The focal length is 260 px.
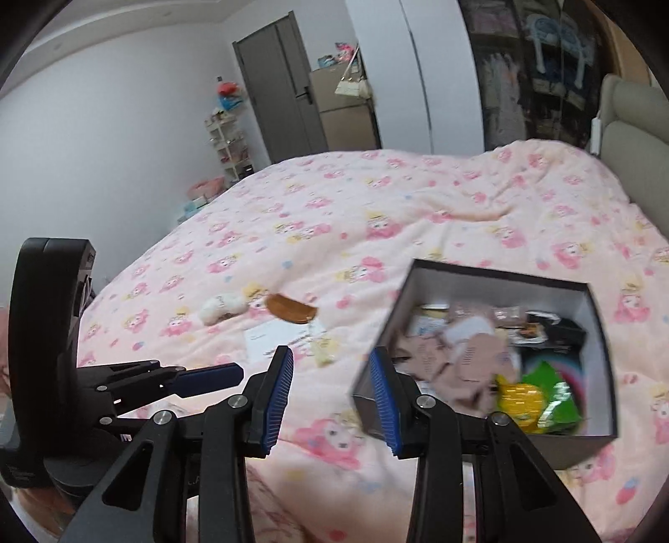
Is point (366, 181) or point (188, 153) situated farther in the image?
point (188, 153)

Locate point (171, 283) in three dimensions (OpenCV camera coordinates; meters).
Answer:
(-0.450, -0.007, 0.632)

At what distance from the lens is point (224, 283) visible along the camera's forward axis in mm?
557

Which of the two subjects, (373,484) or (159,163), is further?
(159,163)

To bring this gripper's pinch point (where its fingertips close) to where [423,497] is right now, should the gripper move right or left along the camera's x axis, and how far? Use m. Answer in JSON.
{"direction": "right", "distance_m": 0.021}

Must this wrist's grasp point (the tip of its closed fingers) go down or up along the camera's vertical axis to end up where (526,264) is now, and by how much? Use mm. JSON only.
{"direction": "up", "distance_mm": 77}

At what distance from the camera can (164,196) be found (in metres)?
1.813

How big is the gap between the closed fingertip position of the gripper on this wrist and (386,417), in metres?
0.052

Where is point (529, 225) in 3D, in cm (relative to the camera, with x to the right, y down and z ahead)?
(47.6, -14.5, 47.2)

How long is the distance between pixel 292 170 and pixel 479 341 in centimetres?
111.0

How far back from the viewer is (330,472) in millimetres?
231

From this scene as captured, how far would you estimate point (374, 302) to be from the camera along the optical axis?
0.445 meters

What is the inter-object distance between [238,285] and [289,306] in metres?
0.141

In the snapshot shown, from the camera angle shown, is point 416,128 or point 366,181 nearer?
point 366,181

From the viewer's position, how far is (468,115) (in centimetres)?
125.8

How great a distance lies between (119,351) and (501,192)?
1.144 metres

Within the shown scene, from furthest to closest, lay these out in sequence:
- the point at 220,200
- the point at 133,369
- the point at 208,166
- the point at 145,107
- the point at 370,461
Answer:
the point at 208,166 → the point at 145,107 → the point at 220,200 → the point at 370,461 → the point at 133,369

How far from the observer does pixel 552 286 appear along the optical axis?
27.2cm

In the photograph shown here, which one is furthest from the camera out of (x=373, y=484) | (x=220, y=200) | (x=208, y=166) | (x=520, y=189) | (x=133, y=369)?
(x=208, y=166)

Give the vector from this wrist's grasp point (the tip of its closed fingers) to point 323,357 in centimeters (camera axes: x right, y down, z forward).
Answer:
(-1.2, 7.1, 25.0)

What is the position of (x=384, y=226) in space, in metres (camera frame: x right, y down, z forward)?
(0.129, -0.141, 0.597)

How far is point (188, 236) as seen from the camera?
0.883 m

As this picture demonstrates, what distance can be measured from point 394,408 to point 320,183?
949 millimetres

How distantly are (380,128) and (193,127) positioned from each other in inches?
67.03

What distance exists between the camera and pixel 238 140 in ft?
7.205

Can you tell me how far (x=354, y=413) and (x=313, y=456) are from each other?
7.7 centimetres

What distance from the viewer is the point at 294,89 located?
6.579ft
